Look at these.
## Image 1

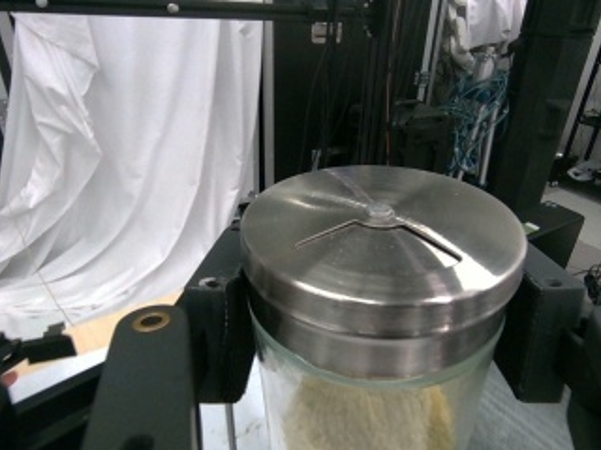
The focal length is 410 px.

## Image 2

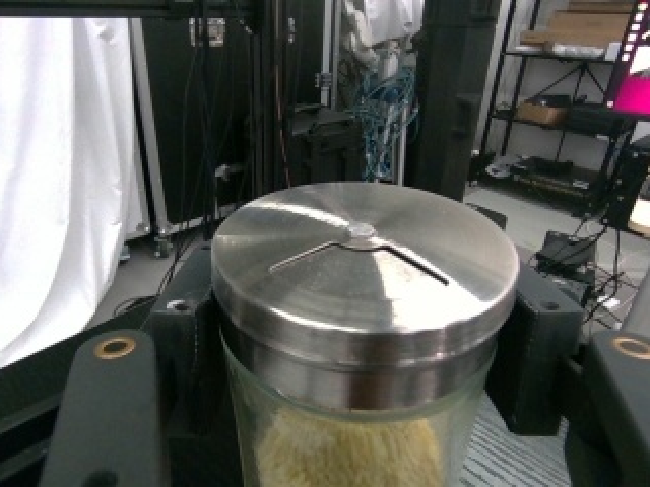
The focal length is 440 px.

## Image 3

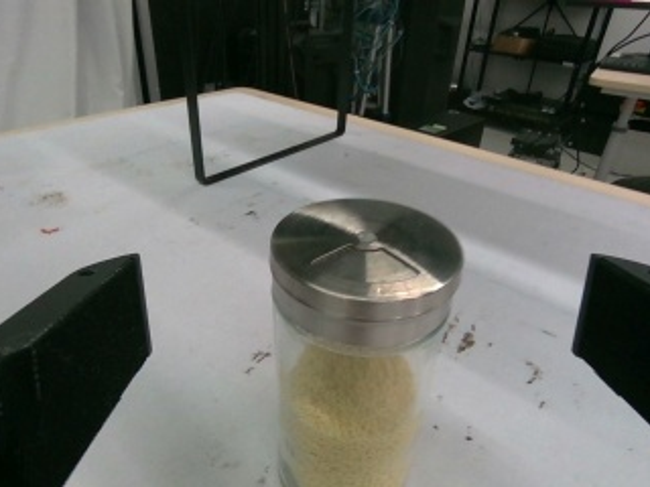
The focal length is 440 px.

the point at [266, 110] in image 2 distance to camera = 4 ft
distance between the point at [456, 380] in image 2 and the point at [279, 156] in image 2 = 4 ft
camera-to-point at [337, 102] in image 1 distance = 7 ft
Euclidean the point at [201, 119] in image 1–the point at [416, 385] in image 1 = 5 ft
